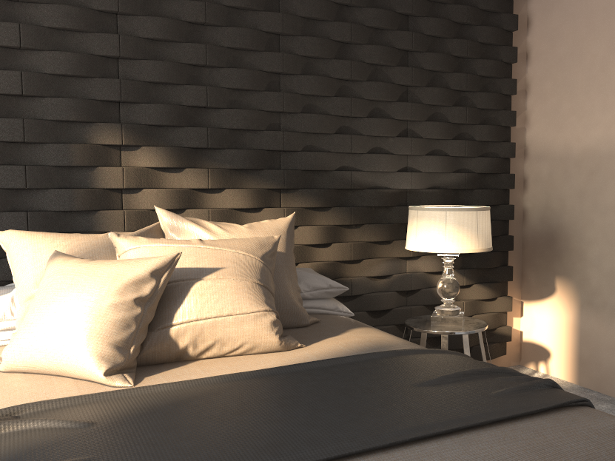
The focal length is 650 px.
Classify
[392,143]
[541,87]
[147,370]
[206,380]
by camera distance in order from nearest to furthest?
[206,380]
[147,370]
[392,143]
[541,87]

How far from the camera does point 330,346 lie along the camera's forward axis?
2383 millimetres

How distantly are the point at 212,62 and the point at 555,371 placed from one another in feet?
9.11

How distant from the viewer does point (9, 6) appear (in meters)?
2.89

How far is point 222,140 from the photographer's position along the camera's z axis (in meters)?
3.29

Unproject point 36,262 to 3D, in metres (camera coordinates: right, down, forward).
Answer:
(-0.97, 0.11, 2.42)

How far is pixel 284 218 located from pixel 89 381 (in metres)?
1.19

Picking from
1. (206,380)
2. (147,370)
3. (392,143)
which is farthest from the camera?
(392,143)

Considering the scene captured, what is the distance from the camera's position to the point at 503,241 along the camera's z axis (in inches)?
161

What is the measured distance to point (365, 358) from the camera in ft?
6.98

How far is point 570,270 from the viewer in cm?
388

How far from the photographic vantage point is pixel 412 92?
3.77 meters

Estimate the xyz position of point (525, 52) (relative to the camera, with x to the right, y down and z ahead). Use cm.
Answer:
(143, -117, 418)

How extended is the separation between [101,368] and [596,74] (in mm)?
3134

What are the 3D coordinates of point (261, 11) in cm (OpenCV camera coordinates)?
(-23, -111, 334)

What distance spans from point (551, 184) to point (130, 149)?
2.53 metres

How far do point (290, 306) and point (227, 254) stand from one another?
0.43 meters

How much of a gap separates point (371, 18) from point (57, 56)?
1.63 metres

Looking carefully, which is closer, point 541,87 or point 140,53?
point 140,53

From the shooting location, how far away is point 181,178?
127 inches

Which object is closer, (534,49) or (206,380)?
(206,380)

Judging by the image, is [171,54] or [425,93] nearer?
[171,54]

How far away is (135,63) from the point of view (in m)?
3.11
